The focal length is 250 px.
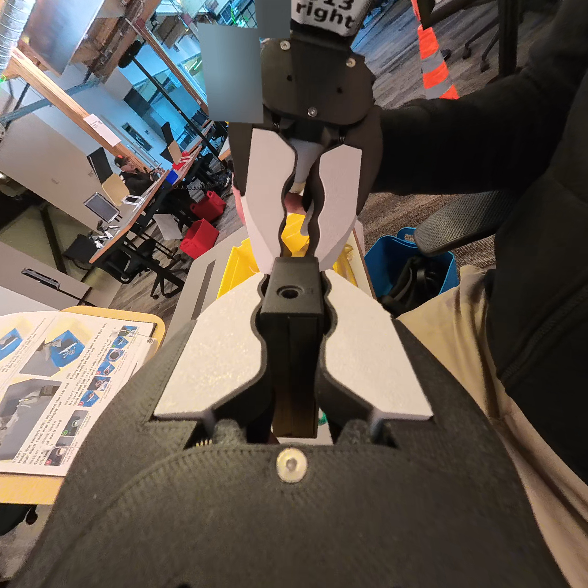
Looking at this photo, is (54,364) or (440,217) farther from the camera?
(54,364)

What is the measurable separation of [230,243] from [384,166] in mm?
842

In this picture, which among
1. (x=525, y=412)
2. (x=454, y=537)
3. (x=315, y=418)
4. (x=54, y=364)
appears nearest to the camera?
(x=454, y=537)

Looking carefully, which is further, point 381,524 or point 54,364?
point 54,364

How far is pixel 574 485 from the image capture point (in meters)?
0.219

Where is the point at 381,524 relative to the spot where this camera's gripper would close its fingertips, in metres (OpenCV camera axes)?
(0.015, 0.049, -0.101)

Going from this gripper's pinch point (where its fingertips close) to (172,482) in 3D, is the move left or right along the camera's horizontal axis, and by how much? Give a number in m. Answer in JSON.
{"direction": "left", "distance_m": 0.023}

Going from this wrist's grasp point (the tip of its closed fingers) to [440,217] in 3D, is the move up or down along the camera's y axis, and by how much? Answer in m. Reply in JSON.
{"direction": "up", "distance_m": 0.109}

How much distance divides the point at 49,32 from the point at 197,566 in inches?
220.07

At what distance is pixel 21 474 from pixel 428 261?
1200 millimetres

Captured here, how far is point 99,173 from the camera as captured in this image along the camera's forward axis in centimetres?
233.4

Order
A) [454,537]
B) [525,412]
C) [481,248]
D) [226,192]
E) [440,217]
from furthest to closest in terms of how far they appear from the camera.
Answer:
[226,192]
[481,248]
[440,217]
[525,412]
[454,537]

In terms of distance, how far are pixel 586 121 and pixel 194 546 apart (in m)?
0.317

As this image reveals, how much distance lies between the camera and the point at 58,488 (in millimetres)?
377

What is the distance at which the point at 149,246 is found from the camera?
9.508 feet

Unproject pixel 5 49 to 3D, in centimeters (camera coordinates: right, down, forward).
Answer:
(-329.7, -279.6, 282.1)

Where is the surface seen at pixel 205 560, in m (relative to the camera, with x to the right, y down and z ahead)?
(-0.014, 0.041, 0.038)

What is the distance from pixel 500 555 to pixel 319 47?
0.714 ft

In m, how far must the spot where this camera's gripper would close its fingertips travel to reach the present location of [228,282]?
0.537

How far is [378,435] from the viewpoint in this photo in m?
0.063

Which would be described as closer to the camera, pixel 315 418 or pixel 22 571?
pixel 22 571

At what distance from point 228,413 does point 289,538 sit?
1.22 inches

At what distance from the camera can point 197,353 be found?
0.257 feet

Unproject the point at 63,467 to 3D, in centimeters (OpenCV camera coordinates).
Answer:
(-36.5, 27.5, 39.2)

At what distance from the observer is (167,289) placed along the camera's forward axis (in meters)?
3.306

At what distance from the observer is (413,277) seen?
3.223 feet

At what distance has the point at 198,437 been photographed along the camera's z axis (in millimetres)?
61
